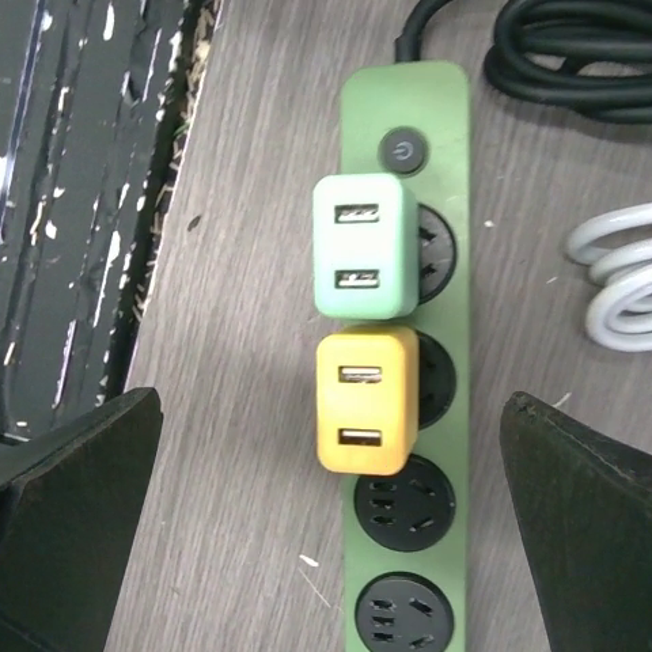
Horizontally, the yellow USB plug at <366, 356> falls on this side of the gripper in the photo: right
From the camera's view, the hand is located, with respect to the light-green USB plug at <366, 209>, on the left.
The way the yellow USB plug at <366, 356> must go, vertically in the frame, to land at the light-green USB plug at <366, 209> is up.
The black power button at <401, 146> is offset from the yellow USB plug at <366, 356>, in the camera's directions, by 0.014 m right, 0.071 m up and 0.038 m forward.
